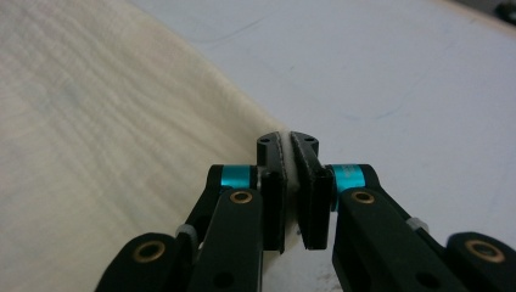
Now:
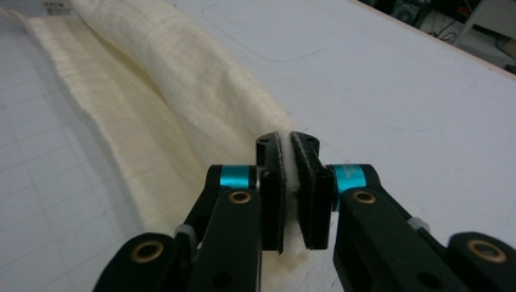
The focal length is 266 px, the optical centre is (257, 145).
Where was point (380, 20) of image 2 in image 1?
out of view
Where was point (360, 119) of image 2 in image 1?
[307, 108]
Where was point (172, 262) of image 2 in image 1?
on the gripper
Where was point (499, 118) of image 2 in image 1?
[484, 85]
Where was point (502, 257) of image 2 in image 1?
on the gripper
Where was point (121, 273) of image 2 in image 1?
on the gripper
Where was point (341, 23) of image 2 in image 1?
out of view
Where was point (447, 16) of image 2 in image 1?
out of view
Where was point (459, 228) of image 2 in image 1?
hidden
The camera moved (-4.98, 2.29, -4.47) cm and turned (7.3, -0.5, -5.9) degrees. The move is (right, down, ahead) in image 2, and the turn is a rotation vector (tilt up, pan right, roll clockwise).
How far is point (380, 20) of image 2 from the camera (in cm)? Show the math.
Match in image 1: out of view, so can't triangulate
Depth ≈ 36.5 cm
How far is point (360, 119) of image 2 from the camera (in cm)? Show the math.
Match in image 1: (307, 108)
Lens distortion: small
Without the rotation = (307, 108) rotated by (-7.3, 0.5, 5.9) degrees = (311, 147)
Parallax in x = 311 − 360 = -49 px
Pixels from centre = 311 − 257 = 54 px
Depth = (focal length × move right − pixels from centre × move ahead) / parallax = (266 × (-4.98) − 54 × (-4.47)) / (-49) = (-1324.68 − (-241.38)) / (-49) = -1083.3 / (-49) = 22.1 cm
